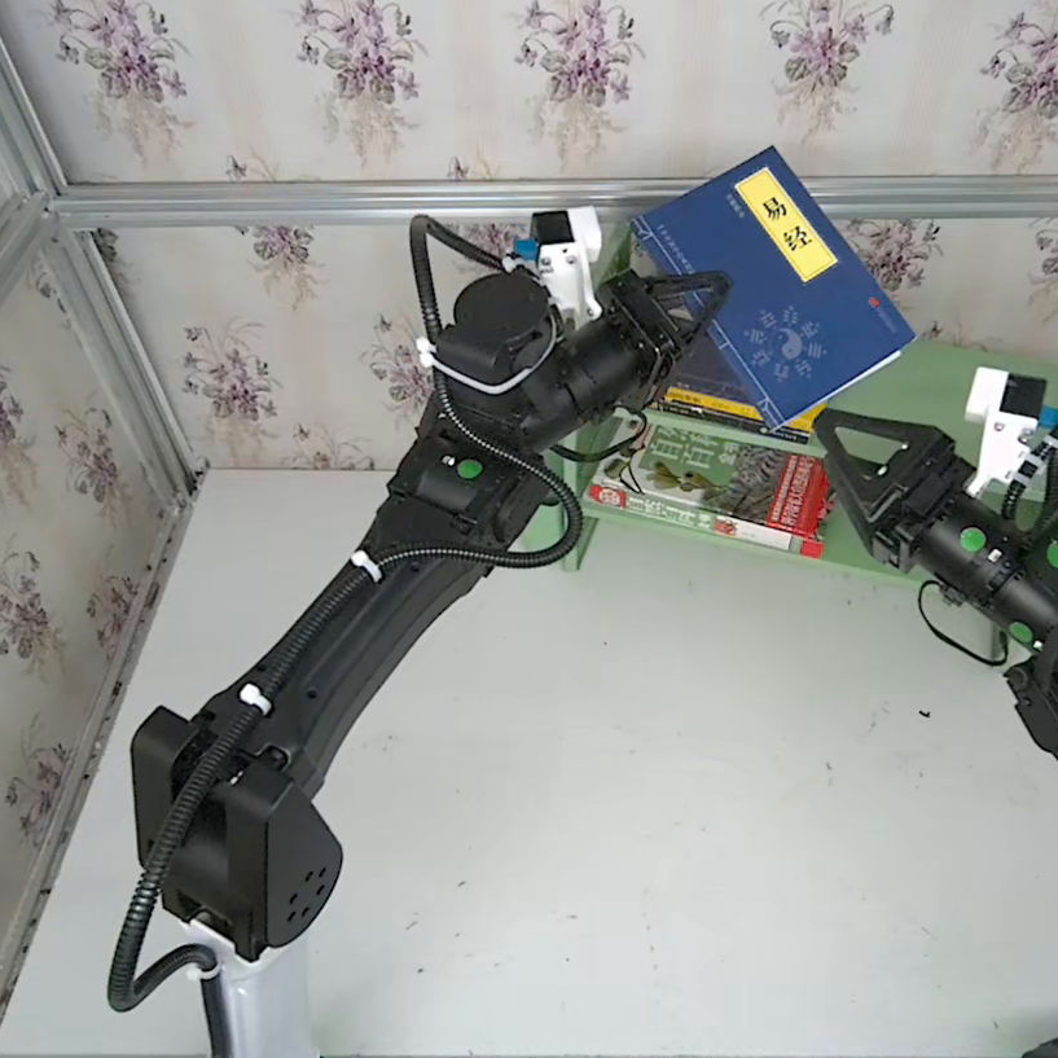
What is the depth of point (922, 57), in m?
0.921
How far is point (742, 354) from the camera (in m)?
0.678
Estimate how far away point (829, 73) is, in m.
0.937
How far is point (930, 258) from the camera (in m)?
1.083
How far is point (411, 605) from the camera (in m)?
0.543
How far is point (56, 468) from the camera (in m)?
1.013
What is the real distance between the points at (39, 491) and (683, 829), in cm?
74.0
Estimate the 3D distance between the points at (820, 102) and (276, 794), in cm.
85.3
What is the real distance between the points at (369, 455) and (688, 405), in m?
0.524
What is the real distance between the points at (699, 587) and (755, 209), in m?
0.511
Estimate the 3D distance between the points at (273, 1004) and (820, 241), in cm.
63.6
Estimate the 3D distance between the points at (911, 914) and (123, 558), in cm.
95.0
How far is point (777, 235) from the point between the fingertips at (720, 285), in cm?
6.1
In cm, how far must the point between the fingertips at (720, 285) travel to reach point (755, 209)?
7.1
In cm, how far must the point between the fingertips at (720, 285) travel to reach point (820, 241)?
8.5
